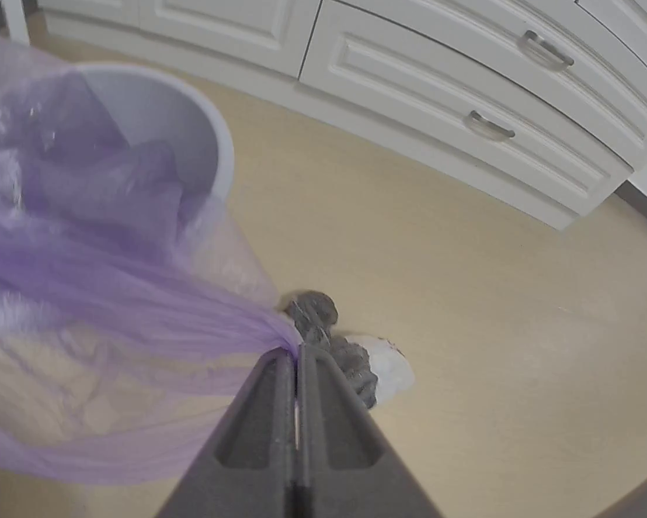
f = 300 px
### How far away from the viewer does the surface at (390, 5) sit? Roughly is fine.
39 centimetres

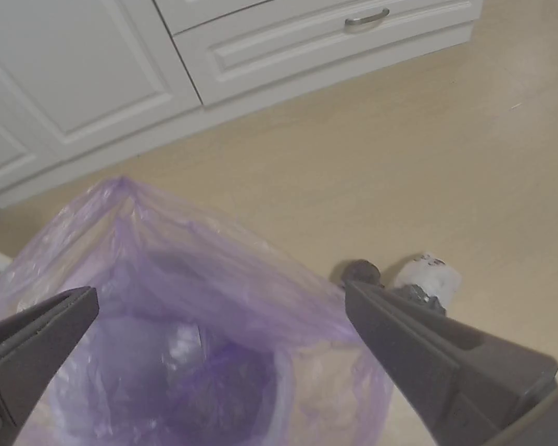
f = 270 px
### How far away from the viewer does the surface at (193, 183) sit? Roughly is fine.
56 centimetres

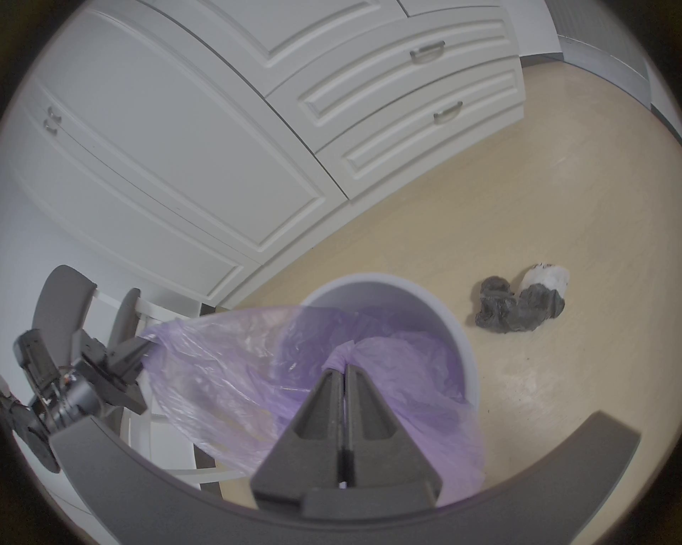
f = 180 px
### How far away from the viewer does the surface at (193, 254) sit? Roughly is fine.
54 centimetres

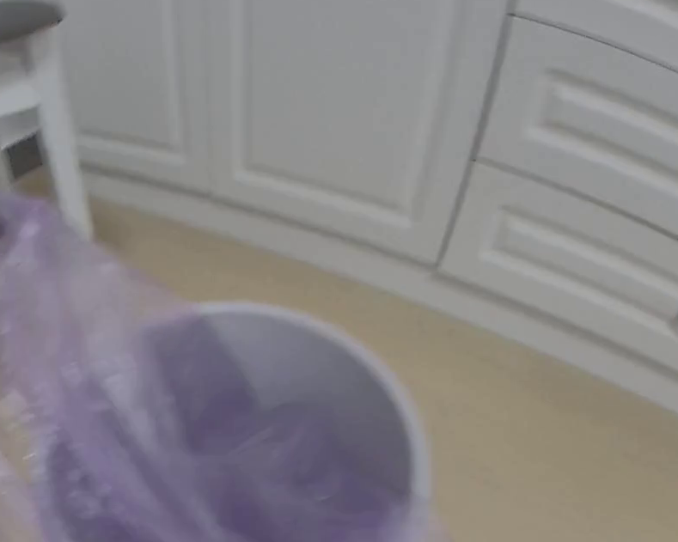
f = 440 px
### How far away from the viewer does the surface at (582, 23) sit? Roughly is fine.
46 centimetres

